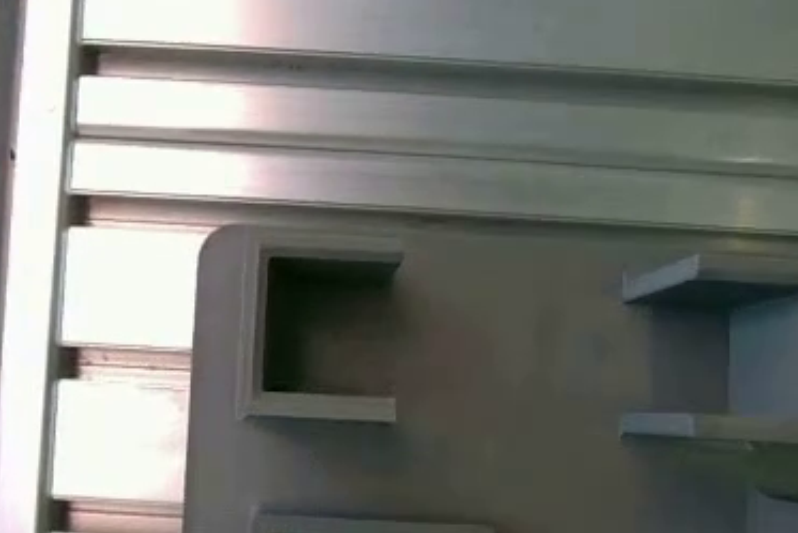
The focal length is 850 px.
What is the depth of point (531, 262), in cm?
21.4
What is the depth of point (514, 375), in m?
0.213
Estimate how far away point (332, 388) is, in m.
0.214
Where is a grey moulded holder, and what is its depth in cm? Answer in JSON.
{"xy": [747, 328], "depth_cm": 20.3}
